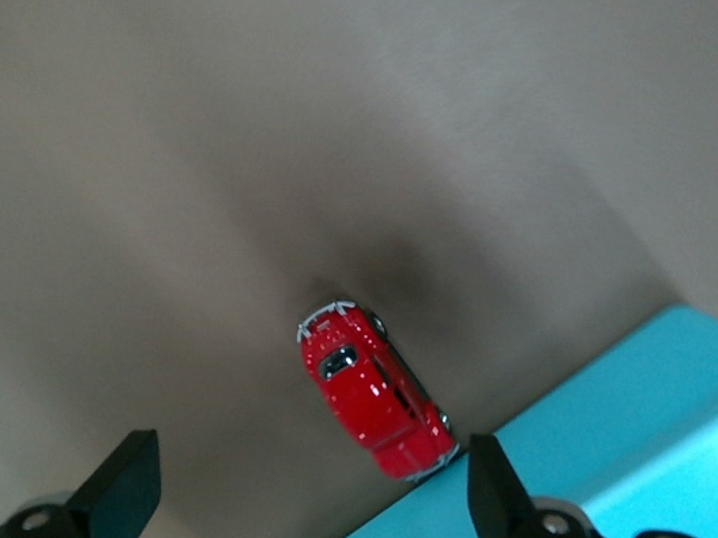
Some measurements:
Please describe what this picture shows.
The picture shows a red toy car on a plain greyish surface beside a bright blue object, with two dark gripper fingers visible at the lower edge.
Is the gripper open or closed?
It is open.
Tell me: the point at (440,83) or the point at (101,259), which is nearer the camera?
the point at (440,83)
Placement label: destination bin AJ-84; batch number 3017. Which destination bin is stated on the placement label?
The stated destination bin is AJ-84.
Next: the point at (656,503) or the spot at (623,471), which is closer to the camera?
the spot at (623,471)
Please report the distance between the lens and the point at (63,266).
31.3 cm
